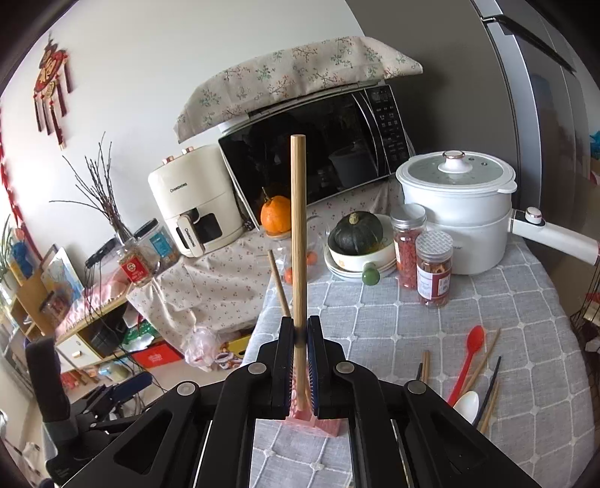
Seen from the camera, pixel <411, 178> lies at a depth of 33.4 cm.
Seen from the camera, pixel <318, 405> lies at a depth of 6.3 cm.
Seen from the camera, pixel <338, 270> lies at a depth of 44.3 cm.
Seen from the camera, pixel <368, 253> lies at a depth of 42.1 cm.
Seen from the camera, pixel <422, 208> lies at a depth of 31.5 cm.
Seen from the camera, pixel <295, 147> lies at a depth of 8.9 cm.
